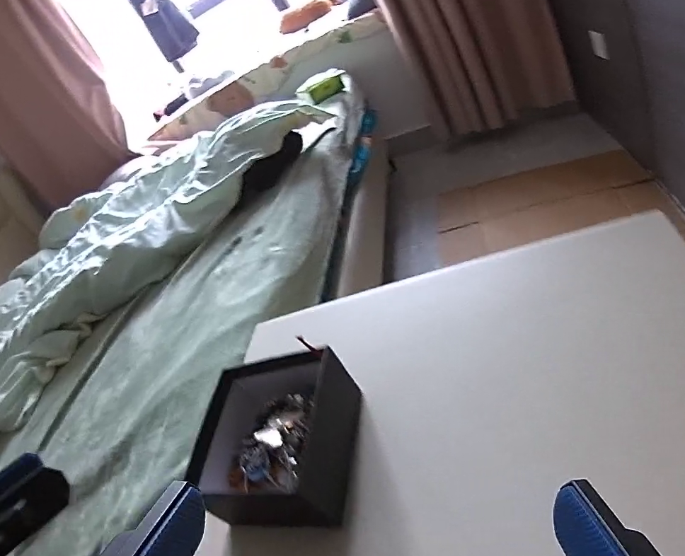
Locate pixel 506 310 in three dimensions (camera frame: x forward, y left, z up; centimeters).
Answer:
(32.5, -12.8, -2.3)

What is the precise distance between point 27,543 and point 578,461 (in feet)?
2.14

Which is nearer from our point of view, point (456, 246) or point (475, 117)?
point (456, 246)

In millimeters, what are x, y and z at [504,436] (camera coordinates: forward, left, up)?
(245, -101, -97)

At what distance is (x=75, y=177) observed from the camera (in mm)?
1898

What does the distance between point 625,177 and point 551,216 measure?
0.30 metres

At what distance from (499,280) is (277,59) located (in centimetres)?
162.0

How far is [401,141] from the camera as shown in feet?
5.85

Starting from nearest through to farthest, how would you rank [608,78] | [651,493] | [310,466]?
1. [651,493]
2. [310,466]
3. [608,78]

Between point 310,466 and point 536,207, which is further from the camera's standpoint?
point 536,207

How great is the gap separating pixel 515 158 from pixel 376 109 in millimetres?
613

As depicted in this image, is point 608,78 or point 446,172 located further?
point 446,172

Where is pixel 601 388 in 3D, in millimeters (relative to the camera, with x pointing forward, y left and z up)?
(234, -163, -64)

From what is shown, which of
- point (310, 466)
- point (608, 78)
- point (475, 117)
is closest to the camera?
point (310, 466)

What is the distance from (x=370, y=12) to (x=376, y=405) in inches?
64.34

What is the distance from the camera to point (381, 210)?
1.25m

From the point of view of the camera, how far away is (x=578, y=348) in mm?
266

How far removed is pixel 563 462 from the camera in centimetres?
21.2

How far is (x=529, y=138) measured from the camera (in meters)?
1.49

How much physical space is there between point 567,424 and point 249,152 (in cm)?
79.0

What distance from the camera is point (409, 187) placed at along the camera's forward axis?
157.3 cm

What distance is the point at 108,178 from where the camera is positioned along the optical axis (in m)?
1.73

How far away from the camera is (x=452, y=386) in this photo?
29.6 centimetres
